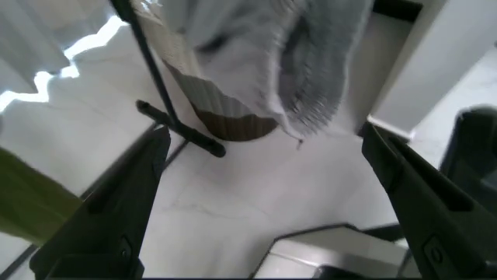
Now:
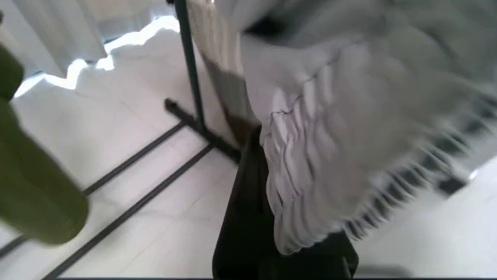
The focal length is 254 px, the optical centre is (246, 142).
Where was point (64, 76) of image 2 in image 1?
[35, 91]
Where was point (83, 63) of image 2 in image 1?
[47, 75]
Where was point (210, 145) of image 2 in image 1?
[185, 140]
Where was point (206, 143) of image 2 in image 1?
[182, 139]
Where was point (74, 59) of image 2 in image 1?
[37, 72]
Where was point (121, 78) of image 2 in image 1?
[89, 84]
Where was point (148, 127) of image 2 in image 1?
[126, 129]
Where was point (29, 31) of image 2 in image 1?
out of view
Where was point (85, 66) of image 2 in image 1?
[51, 77]
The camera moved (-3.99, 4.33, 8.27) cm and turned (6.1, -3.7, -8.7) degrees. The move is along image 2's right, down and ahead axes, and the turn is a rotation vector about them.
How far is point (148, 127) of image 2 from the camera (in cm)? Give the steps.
Same point in image 1: (126, 129)
Lens distortion: small
Without the rotation = (126, 129) rotated by (-6.1, 3.7, 8.7) degrees = (147, 140)
Disparity in y = 140 - 127 = 13 px
Pixels from centre = 140 - 142 = -2 px
Depth = (focal length * move down - pixels from centre * move ahead) / disparity = (254 * 4.33 - (-2) * 8.27) / 13 = (1099.82 - (-16.54)) / 13 = 1116.36 / 13 = 85.9 cm
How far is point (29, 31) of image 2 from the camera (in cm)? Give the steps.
Same point in image 1: out of view, so can't triangulate
Depth ~ 83.3 cm
